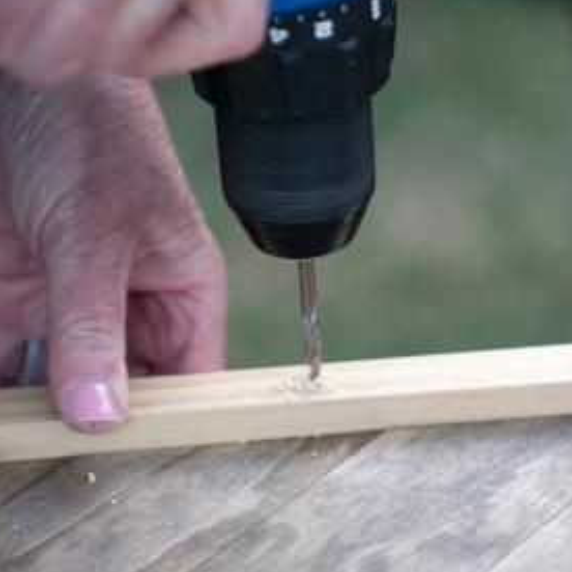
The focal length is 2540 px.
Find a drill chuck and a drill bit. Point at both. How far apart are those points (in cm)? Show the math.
Drill chuck: at (305, 123), depth: about 76.3 cm
Drill bit: at (309, 318), depth: about 82.7 cm
Difference in the image plane: about 5.9 cm
Depth difference = 82.7 - 76.3 = 6.4 cm
Total distance = sqrt(difference in the image plane^2 + depth difference^2) = sqrt(5.9^2 + 6.4^2) = 8.7 cm
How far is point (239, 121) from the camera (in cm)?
76.7
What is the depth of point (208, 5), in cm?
70.5
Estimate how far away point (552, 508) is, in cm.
78.5
